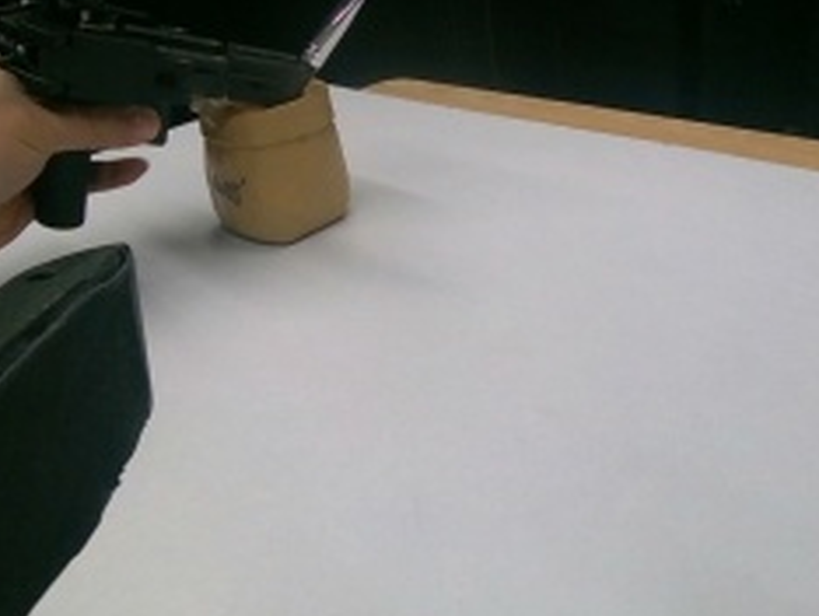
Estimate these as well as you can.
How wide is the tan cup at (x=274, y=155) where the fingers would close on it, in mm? about 75 mm
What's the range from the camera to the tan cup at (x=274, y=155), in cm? about 39.9 cm
